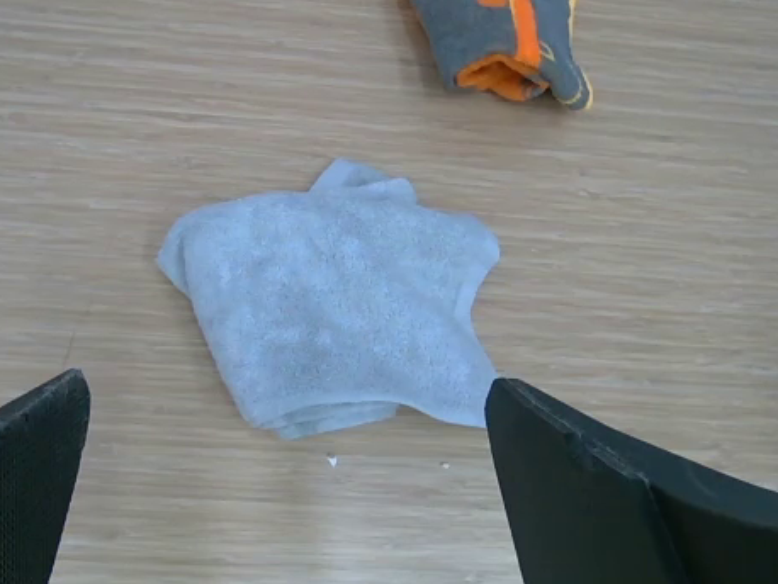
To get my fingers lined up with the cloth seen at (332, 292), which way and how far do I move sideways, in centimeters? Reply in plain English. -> 1.7 cm right to line up with the cloth seen at (332, 292).
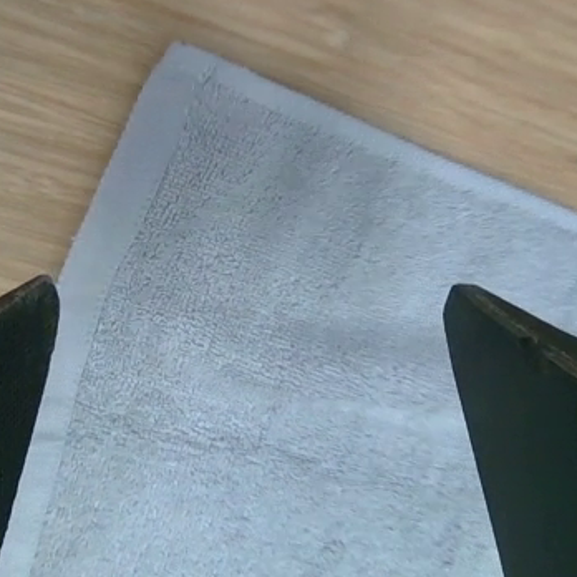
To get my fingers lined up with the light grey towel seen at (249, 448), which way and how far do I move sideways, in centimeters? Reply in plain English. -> 0.4 cm left to line up with the light grey towel.
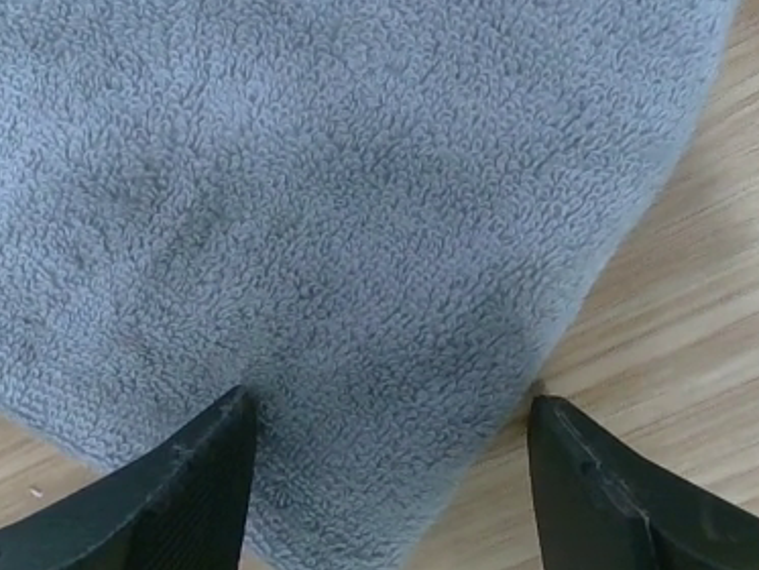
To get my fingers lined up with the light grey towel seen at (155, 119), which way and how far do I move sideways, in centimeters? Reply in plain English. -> 4.1 cm left to line up with the light grey towel.
